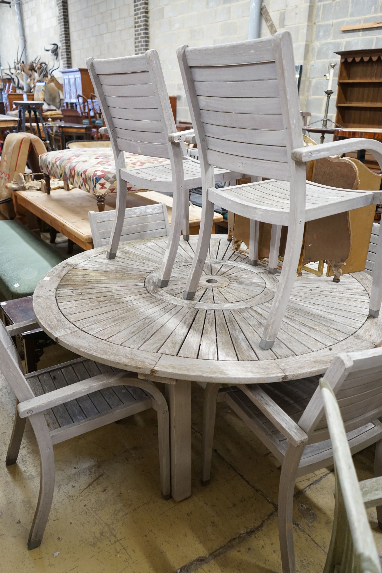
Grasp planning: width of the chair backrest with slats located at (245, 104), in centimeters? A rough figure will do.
50 centimeters
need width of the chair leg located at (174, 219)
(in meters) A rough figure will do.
0.05 meters
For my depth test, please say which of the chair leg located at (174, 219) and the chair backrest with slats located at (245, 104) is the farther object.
The chair leg
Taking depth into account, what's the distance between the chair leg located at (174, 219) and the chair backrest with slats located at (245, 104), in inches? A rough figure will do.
28 inches
